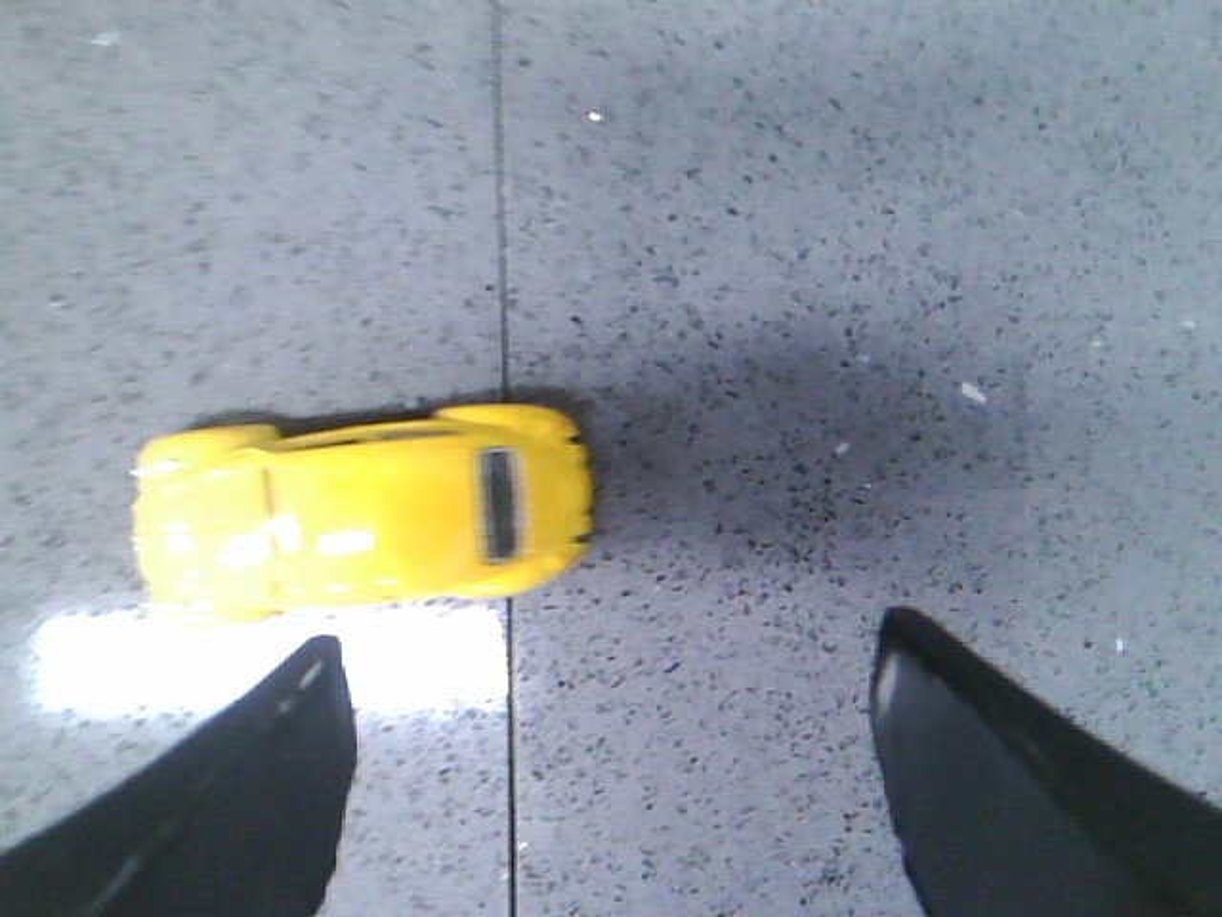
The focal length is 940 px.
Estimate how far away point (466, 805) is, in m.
0.237
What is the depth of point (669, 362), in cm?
24.0
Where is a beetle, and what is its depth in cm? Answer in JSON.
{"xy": [363, 505], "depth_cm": 20.2}
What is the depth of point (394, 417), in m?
0.235
